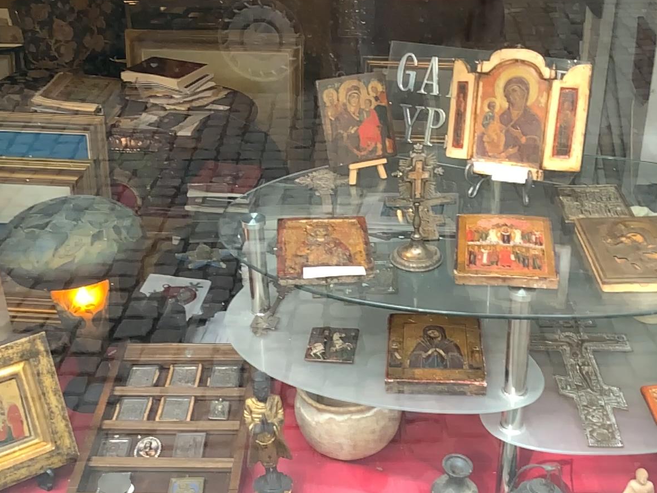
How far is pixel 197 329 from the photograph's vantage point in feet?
4.74

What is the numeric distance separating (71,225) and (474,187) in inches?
25.7

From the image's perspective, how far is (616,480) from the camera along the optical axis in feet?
4.64

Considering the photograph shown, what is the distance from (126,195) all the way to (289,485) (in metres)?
0.59

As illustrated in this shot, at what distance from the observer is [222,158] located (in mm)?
1027

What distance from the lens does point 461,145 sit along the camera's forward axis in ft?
3.32

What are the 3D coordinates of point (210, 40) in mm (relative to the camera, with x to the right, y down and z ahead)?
(-126, -219, 952)

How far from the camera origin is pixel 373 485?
4.69 ft

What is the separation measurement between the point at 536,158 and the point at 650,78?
0.52ft

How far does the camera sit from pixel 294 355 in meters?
1.42

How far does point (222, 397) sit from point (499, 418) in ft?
1.70

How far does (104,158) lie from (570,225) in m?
0.61

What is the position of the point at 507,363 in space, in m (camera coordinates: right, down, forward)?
(0.28, 0.18, 1.39)

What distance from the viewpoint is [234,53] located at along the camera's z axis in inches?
37.6

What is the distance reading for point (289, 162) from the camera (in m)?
1.02

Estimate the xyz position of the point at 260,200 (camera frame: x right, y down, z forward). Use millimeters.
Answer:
(-105, -72, 1383)

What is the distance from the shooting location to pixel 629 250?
1.20 metres
